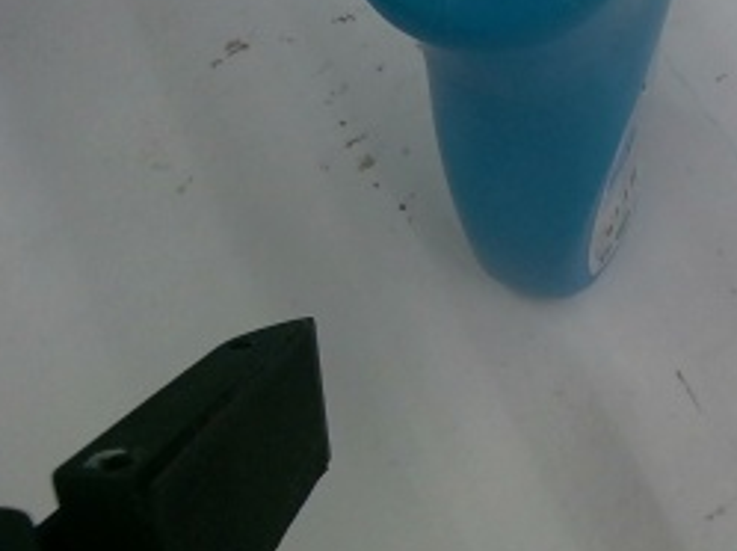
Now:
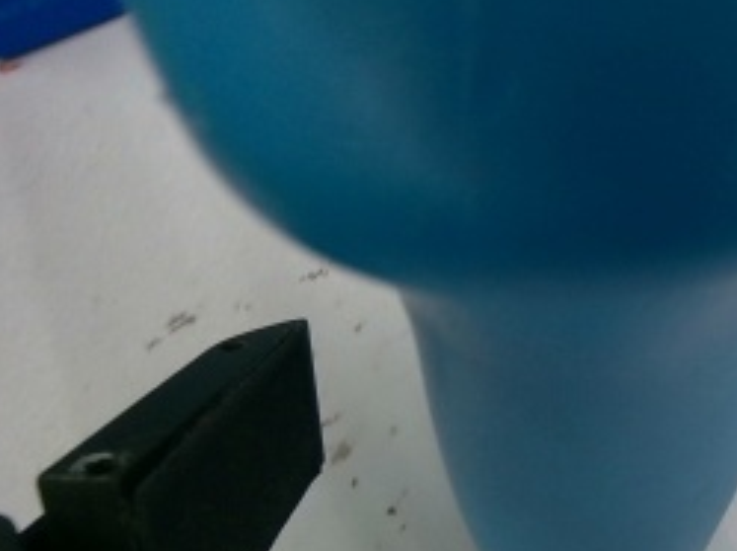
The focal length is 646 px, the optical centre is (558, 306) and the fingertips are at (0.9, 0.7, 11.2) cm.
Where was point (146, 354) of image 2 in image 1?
[211, 70]
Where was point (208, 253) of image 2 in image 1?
out of view
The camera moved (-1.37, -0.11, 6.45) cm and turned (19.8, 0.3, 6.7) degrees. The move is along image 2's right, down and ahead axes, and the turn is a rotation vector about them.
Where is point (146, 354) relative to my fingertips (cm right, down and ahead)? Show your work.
In image 1: (211, 70)
Lens distortion: small
Without the rotation = (211, 70) rotated by (-19.8, -0.3, -6.7) degrees = (213, 342)
Parallax in x = 213 − 146 = 67 px
Pixels from centre = 213 − 558 = -345 px
Depth = (focal length × move right − pixels from centre × move ahead) ÷ parallax = (646 × (-1.37) − (-345) × 6.45) ÷ 67 = (-885.02 − (-2225.25)) ÷ 67 = 1340.23 ÷ 67 = 20.0 cm
Right of the camera = (x − centre x) × depth ÷ focal length = (146 − 558) × 20.0 ÷ 646 = -12.8 cm
Down from the camera = (y − centre y) × depth ÷ focal length = (354 − 306) × 20.0 ÷ 646 = 1.5 cm
From the fingertips = (right, down, depth) − fingertips = (-12.8, 1.5, 20.0) − (0.9, 0.7, 11.2) = (-13.7, 0.8, 8.8) cm
Would the fingertips close on that exact spot? no
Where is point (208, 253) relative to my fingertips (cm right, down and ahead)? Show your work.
In image 1: out of view, so can't triangulate
Estimated depth ≈ 21.7 cm
Right of the camera = (x − centre x) × depth ÷ focal length = (208 − 558) × 21.7 ÷ 646 = -11.8 cm
Down from the camera = (y − centre y) × depth ÷ focal length = (253 − 306) × 21.7 ÷ 646 = -1.8 cm
From the fingertips = (right, down, depth) − fingertips = (-11.8, -1.8, 21.7) − (0.9, 0.7, 11.2) = (-12.7, -2.5, 10.5) cm
Would the fingertips close on that exact spot? no
